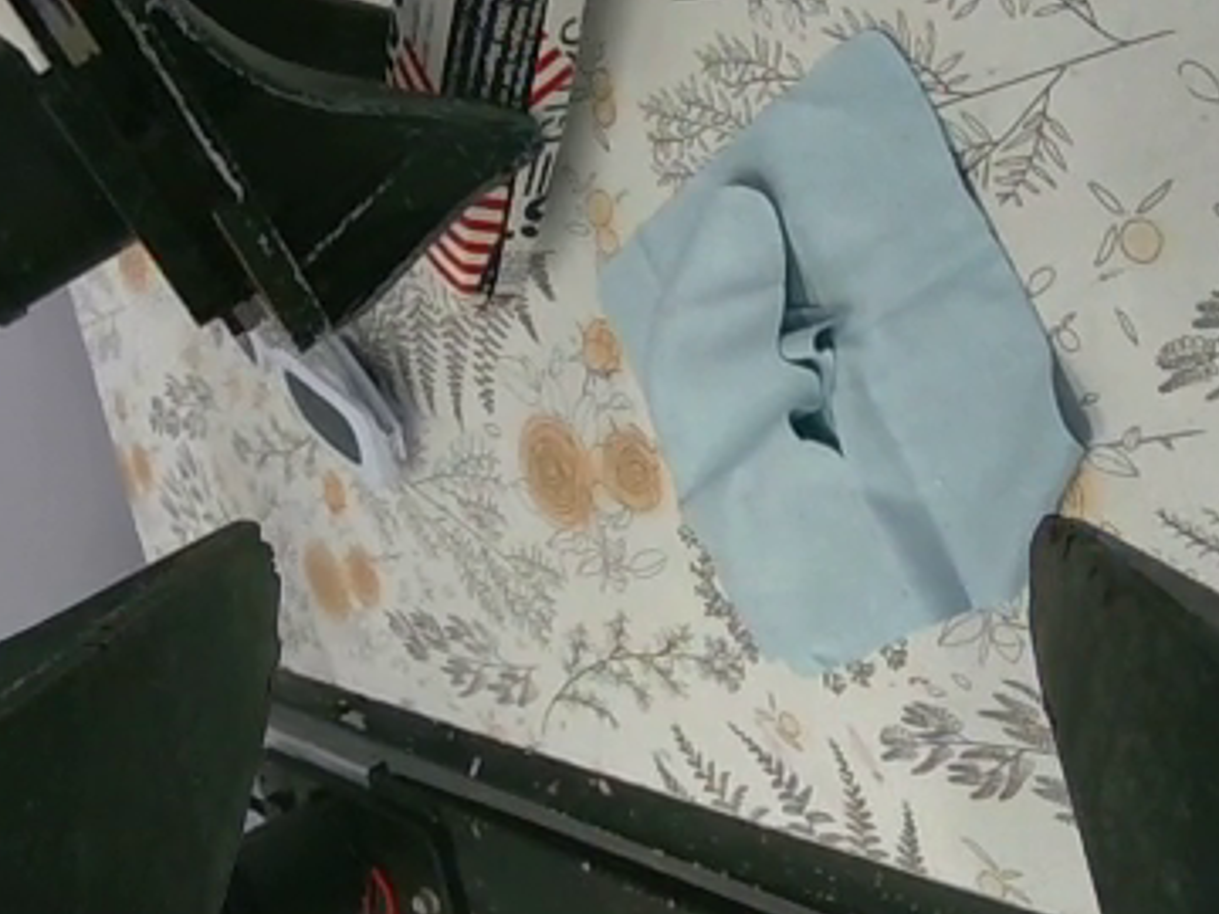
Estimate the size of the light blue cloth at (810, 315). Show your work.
Physical span ≈ 13.3 cm
Opposite edges: (724, 146), (961, 611)
Span in the image = √((961 - 724)² + (611 - 146)²) = 522 px
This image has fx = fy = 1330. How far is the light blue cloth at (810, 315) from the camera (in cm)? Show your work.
Depth = focal length · physical span / span in the image = 1330 · 13.3 / 522 = 33.9 cm
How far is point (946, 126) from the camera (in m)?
0.295
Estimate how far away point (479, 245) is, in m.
0.385
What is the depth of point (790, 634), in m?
0.374
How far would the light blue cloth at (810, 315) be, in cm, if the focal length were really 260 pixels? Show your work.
Depth = focal length · physical span / span in the image = 260 · 13.3 / 522 = 6.6 cm
